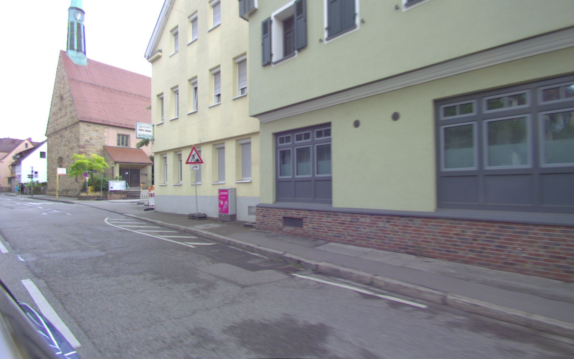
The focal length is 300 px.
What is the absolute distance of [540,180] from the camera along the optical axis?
463 centimetres

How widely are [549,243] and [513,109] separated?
206 centimetres

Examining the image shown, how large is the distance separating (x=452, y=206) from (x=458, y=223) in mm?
346

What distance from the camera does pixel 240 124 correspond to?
10788mm

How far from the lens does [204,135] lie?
1242cm

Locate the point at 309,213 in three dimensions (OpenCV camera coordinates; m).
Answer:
(0.70, 0.87, 7.66)

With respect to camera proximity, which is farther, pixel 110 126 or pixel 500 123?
pixel 110 126

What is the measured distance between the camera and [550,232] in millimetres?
4365

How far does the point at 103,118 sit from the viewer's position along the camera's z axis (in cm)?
3813

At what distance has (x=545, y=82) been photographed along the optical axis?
4.54m

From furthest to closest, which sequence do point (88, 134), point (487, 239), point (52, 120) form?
point (52, 120)
point (88, 134)
point (487, 239)

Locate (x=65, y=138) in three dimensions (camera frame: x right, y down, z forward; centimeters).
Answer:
(-2795, -499, 3845)

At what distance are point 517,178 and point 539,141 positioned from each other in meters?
0.62

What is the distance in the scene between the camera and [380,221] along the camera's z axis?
246 inches

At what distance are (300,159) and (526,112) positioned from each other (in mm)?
5183

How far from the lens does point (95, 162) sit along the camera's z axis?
30870 millimetres

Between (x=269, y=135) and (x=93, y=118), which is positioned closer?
(x=269, y=135)

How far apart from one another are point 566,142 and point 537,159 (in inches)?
17.7

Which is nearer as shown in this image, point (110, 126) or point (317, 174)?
point (317, 174)

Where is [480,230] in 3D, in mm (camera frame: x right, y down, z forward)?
(3322, 852, 5004)

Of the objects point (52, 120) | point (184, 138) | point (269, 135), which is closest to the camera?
point (269, 135)

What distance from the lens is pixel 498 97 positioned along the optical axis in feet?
16.9

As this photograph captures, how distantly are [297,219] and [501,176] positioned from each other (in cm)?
473
